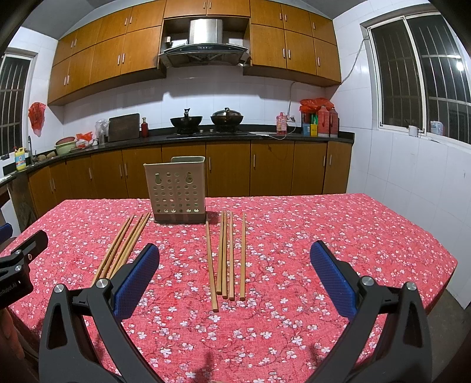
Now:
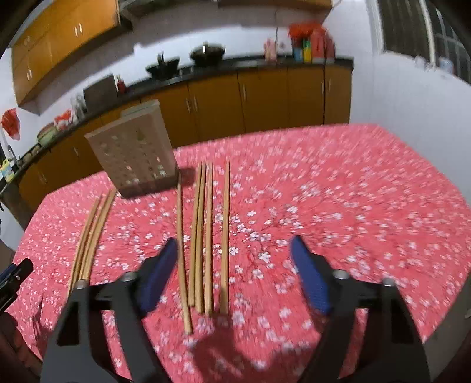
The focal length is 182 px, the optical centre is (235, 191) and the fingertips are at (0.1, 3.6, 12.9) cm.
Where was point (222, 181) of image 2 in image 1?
[239, 224]
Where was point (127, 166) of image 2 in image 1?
[170, 198]
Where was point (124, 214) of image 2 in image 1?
[158, 233]
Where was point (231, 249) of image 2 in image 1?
[247, 263]
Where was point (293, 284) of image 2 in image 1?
[289, 285]
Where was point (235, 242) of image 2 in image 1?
[250, 260]
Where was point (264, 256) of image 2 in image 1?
[269, 268]
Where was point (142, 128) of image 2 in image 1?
[191, 172]
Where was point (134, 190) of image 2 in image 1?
[168, 218]
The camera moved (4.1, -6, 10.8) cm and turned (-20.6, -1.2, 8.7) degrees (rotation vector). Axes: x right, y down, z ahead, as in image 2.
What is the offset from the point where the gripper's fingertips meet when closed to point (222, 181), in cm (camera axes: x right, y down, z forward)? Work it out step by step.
Same point in image 1: (239, 224)
Lens distortion: small
Without the rotation = (239, 224) rotated by (20.6, 1.2, -8.7) degrees = (243, 157)
Parallax in y = 157 - 181 = -24 px
Pixels from centre = 157 - 191 = -34 px
Depth = (focal length * move down - pixels from centre * move ahead) / parallax = (182 * (-6) - (-34) * 10.8) / (-24) = (-1092 - (-367.2)) / (-24) = -724.8 / (-24) = 30.2 cm
Right of the camera = (x - centre x) * depth / focal length = (222 - 235) * 30.2 / 182 = -2.2 cm
Down from the camera = (y - centre y) * depth / focal length = (181 - 191) * 30.2 / 182 = -1.7 cm
From the fingertips = (right, down, depth) - fingertips = (-2.2, -1.7, 30.2) - (0.1, 3.6, 12.9) = (-2.3, -5.3, 17.3) cm
If I closed now, would that point be between the fingertips? no
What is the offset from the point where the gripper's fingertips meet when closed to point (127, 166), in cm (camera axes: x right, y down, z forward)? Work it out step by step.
Same point in image 1: (170, 198)
Lens distortion: too large to triangulate
Depth: about 27.2 cm
Right of the camera: about -18.6 cm
Down from the camera: about -4.3 cm
From the fingertips = (right, down, depth) - fingertips = (-18.6, -4.3, 27.2) - (0.1, 3.6, 12.9) = (-18.7, -7.9, 14.3) cm
If I closed now, would that point be between the fingertips? no
